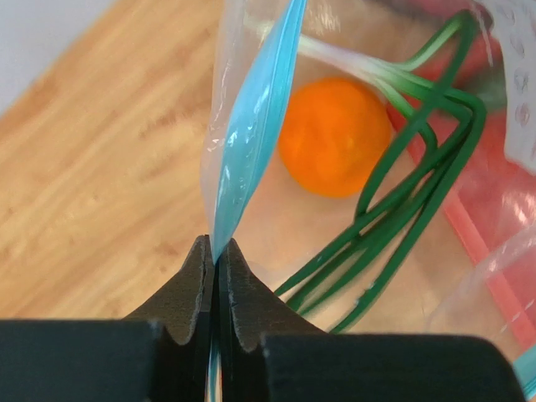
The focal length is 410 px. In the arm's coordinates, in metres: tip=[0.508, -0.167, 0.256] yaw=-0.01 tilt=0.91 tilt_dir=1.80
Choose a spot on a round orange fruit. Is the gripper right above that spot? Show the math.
Round orange fruit: at (333, 136)
Spot straight below the gripper: (293, 217)
Offset right in the picture ≈ 0.037 m
Offset up in the picture ≈ 0.060 m
Picture right, in the arm's axes = (cos(yaw), sin(yaw)) = (cos(-0.01), sin(-0.01)) = (1.000, -0.010)
Picture up, in the arm's axes = (-sin(yaw), cos(yaw)) = (0.010, 1.000)
Move = offset right * picture right + offset up * picture up = 0.037 * (1.000, -0.010) + 0.060 * (0.010, 1.000) = (0.038, 0.060) m
Target = tip + move = (0.508, -0.167) + (0.038, 0.060) = (0.546, -0.107) m
Distance to move = sqrt(0.038^2 + 0.060^2) = 0.071 m
Lined up (within 0.02 m)? 0.071 >= 0.02, so no
